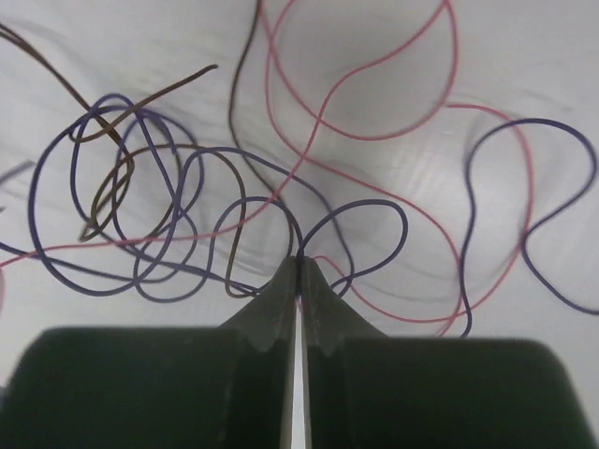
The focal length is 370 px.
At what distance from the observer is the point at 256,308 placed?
9.3 centimetres

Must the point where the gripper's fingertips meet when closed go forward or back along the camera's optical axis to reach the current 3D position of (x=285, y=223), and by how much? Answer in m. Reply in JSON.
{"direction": "forward", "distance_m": 0.028}

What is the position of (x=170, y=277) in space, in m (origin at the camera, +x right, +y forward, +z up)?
(-0.069, 0.194, -0.026)

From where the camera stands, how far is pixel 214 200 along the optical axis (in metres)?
0.179

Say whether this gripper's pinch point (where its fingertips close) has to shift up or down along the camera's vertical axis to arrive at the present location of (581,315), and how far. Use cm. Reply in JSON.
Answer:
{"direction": "down", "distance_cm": 2.3}

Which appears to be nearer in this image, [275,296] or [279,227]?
[275,296]

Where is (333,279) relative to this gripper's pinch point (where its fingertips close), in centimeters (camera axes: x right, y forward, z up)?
(1.8, 3.2, -0.7)

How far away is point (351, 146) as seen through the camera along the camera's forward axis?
0.164m

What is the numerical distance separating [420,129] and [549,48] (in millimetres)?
57

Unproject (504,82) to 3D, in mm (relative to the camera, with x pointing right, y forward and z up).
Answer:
(84, 149, 61)

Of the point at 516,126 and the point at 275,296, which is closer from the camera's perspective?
the point at 275,296

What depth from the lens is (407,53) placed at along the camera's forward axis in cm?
15.1

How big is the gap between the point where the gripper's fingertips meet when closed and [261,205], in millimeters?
43

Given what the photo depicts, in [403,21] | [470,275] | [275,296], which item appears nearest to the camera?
[275,296]

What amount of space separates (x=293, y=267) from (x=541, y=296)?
12.3 cm

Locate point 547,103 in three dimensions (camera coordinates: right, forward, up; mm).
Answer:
(102, 149, 52)

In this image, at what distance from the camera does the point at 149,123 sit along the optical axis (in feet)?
0.568

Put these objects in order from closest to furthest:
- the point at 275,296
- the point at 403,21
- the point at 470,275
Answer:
the point at 275,296 < the point at 403,21 < the point at 470,275

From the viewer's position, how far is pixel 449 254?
0.561 ft

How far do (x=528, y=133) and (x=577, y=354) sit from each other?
0.365 ft

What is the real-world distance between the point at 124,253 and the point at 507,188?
19.1cm

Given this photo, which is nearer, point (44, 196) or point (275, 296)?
point (275, 296)

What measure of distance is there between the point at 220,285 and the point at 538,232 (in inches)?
6.09

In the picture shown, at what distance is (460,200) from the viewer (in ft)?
0.538

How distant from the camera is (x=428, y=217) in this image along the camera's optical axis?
0.168 meters

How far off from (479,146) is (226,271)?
5.23 inches

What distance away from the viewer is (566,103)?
0.487 feet
